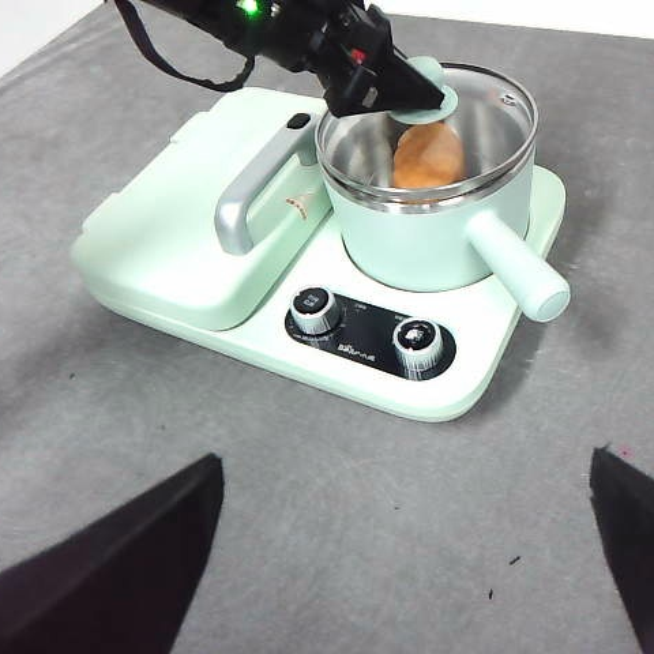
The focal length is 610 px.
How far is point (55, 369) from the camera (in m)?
0.533
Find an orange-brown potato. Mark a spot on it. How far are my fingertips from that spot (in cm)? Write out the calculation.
Where the fingertips would meet: at (411, 472), depth: about 12.3 cm
Orange-brown potato: at (429, 153), depth: about 42.9 cm
Forward = object depth - fingertip depth = 42.9 - 12.3 = 30.6 cm
Right of the fingertips: about 1.5 cm
Down from the fingertips: about -15.0 cm
Straight-line distance = sqrt(forward^2 + right^2 + down^2) = sqrt(30.6^2 + 1.5^2 + (-15.0)^2) = 34.1 cm
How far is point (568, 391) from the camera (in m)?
0.457
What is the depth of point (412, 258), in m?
0.431
